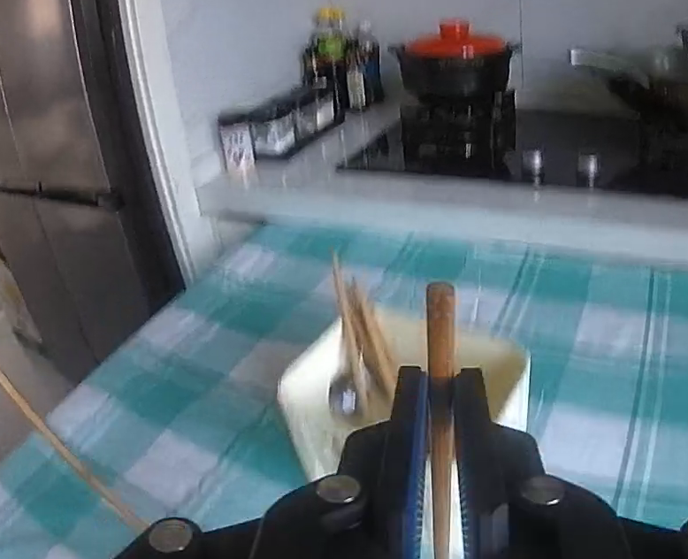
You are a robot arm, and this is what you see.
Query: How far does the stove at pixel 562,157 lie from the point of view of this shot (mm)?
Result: 838mm
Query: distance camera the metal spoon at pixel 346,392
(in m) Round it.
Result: 0.44m
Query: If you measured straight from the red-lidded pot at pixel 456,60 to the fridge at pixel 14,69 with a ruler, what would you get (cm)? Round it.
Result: 101cm
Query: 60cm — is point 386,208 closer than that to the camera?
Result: no
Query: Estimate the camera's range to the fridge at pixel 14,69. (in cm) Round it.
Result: 104cm
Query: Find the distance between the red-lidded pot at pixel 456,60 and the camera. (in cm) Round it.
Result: 87cm
